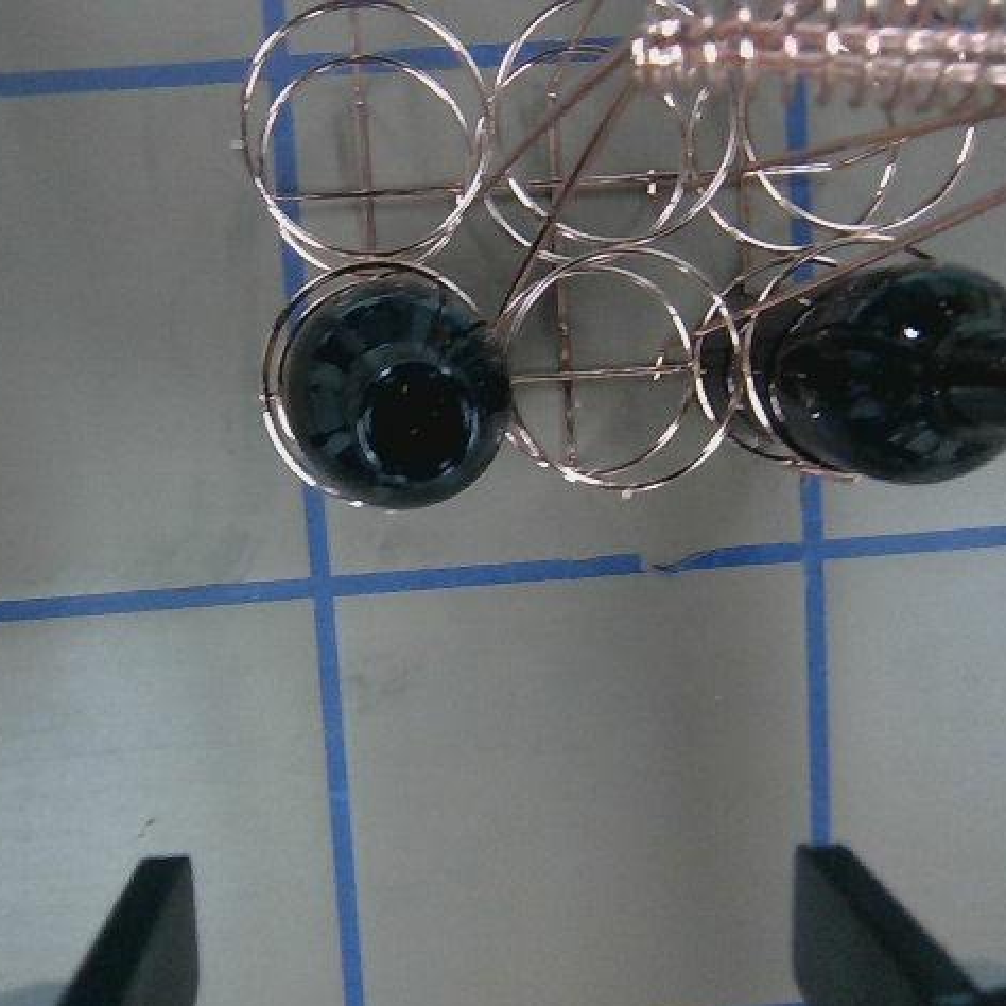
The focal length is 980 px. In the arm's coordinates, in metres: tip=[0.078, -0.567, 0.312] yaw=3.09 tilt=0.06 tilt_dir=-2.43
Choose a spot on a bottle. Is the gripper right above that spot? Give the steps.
Bottle: at (397, 402)
Where the gripper would land: (412, 600)
Error right in the image ≈ -0.012 m
Error up in the image ≈ 0.079 m
Image right, in the arm's axes = (cos(yaw), sin(yaw)) = (cos(3.09), sin(3.09)) = (-0.999, 0.052)
Image up, in the arm's axes = (-sin(yaw), cos(yaw)) = (-0.052, -0.999)
Move = error right * image right + error up * image up = -0.012 * (-0.999, 0.052) + 0.079 * (-0.052, -0.999) = (0.008, -0.080) m
Goal = tip + move = (0.078, -0.567) + (0.008, -0.080) = (0.086, -0.647) m
Distance to move = sqrt(0.008^2 + (-0.080)^2) = 0.080 m
Lined up (within 0.02 m)? 0.080 >= 0.02, so no
